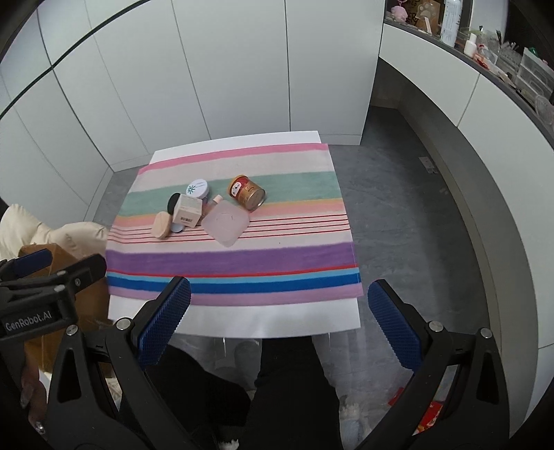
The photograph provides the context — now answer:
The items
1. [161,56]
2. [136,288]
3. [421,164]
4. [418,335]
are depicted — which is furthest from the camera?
[421,164]

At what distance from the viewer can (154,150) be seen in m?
1.188

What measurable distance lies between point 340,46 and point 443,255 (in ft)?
3.650

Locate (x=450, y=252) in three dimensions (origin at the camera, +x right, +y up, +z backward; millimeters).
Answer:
(888, -176, -821)

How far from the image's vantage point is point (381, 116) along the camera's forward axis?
1417mm

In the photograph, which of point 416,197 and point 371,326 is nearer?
point 371,326

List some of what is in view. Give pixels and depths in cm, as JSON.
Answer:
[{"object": "cloth", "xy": [235, 263], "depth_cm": 40.8}, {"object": "cube box", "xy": [187, 211], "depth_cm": 41.1}, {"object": "square lid", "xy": [226, 223], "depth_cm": 45.0}, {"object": "jar", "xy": [197, 188], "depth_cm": 47.1}, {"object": "can", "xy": [247, 192], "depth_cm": 43.5}, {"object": "compact", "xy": [162, 225], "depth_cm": 43.7}]

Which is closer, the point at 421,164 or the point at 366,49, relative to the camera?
the point at 366,49

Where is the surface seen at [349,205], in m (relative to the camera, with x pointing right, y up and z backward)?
(0.348, 0.063, -1.001)

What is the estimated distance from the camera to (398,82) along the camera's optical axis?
1.281m

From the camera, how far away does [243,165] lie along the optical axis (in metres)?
0.546

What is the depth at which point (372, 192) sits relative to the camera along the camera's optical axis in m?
1.034

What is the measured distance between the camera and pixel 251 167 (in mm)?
541

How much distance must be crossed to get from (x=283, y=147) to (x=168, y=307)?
54.8 centimetres

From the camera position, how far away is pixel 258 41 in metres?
0.695

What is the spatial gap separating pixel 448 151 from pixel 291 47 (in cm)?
111.5

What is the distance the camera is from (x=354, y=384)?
2.001ft

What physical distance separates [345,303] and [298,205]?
232 mm
